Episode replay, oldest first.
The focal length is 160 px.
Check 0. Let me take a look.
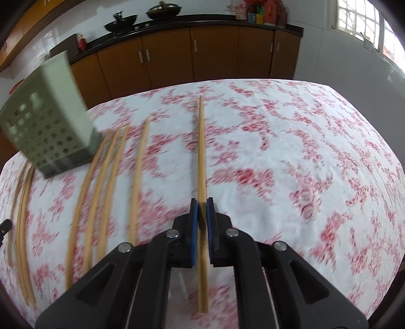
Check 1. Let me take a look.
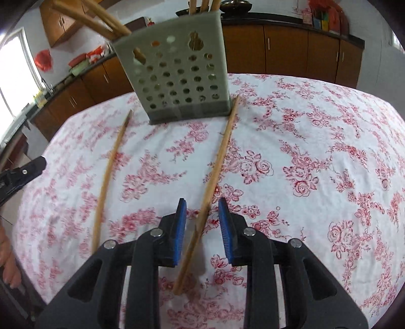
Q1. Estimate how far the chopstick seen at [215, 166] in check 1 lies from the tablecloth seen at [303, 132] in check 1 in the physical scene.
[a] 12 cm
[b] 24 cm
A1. a

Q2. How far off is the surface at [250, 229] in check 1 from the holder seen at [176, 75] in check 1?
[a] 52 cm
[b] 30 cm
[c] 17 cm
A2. c

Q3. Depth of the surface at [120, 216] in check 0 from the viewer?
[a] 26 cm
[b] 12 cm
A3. b

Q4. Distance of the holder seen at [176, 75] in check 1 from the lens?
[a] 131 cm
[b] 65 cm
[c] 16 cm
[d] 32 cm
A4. c

